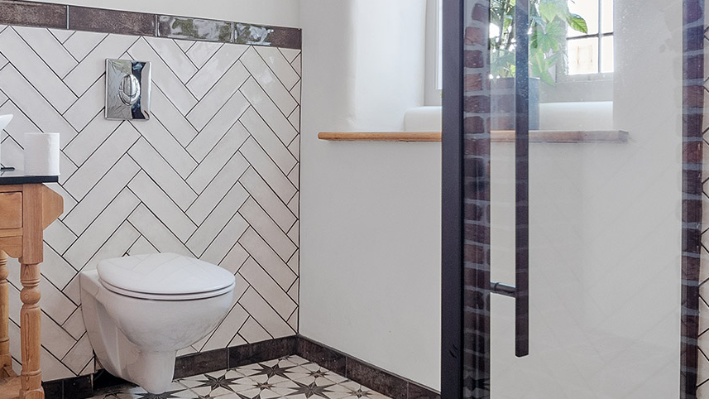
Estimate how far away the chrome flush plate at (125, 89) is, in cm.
281.4
